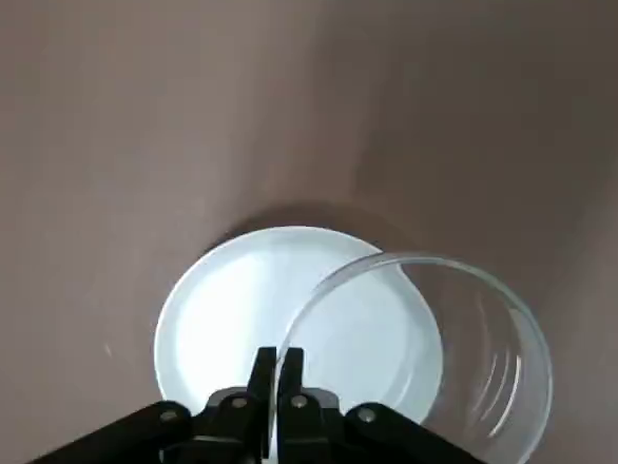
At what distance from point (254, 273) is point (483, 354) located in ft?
0.511

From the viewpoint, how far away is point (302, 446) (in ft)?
0.271

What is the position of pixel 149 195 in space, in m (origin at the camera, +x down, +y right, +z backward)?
(-0.023, -0.102, -0.259)

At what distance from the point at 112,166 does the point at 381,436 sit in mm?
231

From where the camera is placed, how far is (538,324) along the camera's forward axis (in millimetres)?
272

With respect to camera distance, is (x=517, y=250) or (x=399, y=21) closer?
(x=399, y=21)

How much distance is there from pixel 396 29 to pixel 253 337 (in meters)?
0.210

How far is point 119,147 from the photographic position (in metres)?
0.253

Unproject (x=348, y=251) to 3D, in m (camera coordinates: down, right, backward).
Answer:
(0.012, 0.024, -0.253)

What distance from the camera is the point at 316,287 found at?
260 mm

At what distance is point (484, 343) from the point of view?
0.262 meters

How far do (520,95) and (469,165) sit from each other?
0.049 metres

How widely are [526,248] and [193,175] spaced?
8.53 inches

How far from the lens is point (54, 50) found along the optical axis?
242mm

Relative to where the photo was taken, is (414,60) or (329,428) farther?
(414,60)

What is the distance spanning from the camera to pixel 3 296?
10.80 inches

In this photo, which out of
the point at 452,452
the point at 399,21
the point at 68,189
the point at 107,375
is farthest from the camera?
the point at 107,375

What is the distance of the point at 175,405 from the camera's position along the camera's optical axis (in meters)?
0.107

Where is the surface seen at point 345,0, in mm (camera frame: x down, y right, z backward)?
(-132, 21, -234)

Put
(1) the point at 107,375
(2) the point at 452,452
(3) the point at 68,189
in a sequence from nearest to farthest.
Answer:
(2) the point at 452,452
(3) the point at 68,189
(1) the point at 107,375

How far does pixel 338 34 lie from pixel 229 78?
0.225ft

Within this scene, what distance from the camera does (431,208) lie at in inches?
10.16
